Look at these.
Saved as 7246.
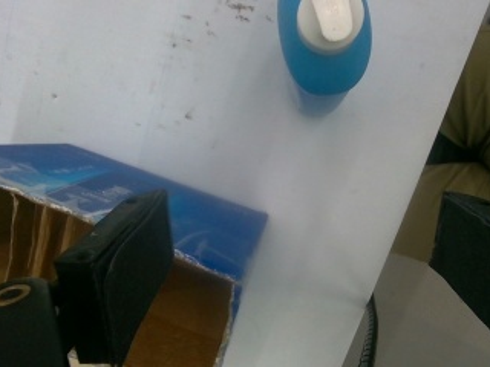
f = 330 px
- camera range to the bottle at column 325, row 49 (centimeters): 16
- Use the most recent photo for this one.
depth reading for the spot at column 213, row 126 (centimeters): 37
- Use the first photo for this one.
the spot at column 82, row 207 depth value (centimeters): 23
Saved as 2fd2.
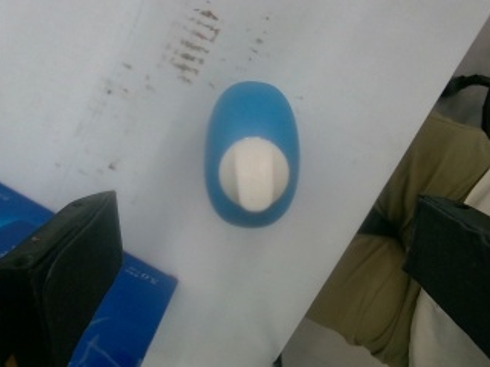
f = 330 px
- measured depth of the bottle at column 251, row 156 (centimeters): 15
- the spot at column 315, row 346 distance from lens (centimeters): 101
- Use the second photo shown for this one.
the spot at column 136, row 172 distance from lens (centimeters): 34
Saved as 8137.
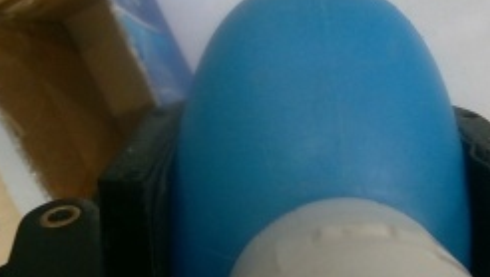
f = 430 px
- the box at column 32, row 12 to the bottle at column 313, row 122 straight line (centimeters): 36
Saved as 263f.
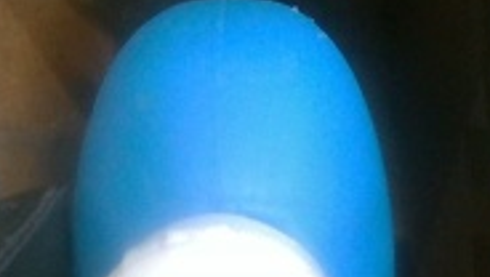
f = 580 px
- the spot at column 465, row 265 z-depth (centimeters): 16
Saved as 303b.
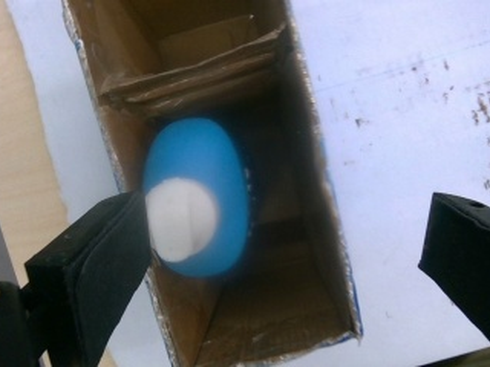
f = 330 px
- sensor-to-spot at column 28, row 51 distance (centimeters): 34
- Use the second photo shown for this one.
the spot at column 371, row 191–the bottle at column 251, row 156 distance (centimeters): 24
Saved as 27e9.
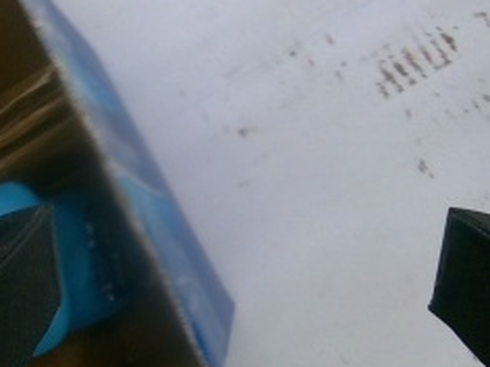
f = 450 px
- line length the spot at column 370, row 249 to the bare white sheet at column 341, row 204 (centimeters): 4
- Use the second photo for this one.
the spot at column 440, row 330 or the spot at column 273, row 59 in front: spot at column 273, row 59
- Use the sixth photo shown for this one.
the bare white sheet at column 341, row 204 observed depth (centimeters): 37
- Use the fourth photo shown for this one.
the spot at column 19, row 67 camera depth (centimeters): 11
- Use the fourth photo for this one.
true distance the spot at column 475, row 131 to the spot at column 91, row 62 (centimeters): 10
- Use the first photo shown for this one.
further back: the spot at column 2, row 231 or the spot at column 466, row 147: spot at column 466, row 147
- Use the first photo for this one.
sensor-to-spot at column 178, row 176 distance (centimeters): 38
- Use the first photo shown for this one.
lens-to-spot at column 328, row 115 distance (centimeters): 35
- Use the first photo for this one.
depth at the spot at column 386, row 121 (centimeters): 34
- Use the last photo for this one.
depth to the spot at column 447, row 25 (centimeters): 38
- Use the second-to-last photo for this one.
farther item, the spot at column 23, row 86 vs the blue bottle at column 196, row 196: spot at column 23, row 86
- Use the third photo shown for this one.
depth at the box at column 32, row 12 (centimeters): 36
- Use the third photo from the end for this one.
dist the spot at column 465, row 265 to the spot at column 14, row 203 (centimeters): 13
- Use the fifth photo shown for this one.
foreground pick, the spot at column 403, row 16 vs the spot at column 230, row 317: spot at column 230, row 317
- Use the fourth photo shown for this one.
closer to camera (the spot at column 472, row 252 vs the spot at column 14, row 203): spot at column 14, row 203
